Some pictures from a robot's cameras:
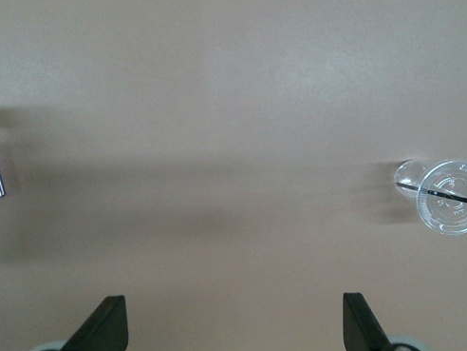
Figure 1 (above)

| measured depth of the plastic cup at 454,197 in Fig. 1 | 17.4 inches |
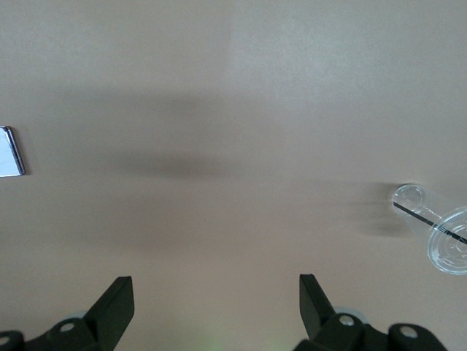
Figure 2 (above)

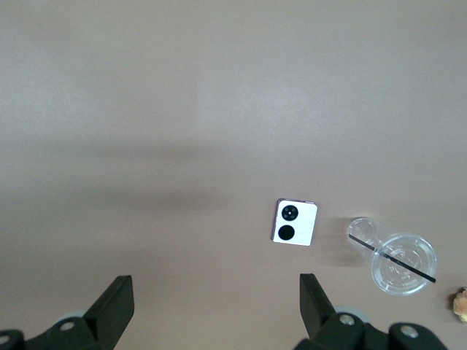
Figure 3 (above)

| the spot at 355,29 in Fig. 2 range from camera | 16.2 inches |
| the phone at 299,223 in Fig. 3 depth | 21.2 inches |
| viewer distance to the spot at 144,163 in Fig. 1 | 24.5 inches |
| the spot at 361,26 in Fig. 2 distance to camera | 16.1 inches |
